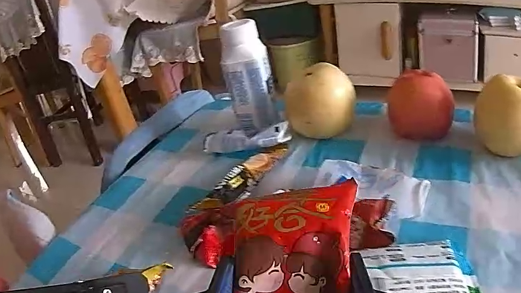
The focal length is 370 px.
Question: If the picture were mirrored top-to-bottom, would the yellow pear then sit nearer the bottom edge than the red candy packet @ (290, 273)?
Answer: yes

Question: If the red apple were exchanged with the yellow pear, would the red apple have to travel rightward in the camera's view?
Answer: no

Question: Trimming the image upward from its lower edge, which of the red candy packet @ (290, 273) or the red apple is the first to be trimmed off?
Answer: the red candy packet

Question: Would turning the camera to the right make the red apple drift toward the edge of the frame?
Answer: no

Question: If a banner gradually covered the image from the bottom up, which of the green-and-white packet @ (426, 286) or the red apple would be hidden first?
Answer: the green-and-white packet

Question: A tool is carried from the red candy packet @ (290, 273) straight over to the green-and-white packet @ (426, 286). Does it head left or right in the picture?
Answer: right

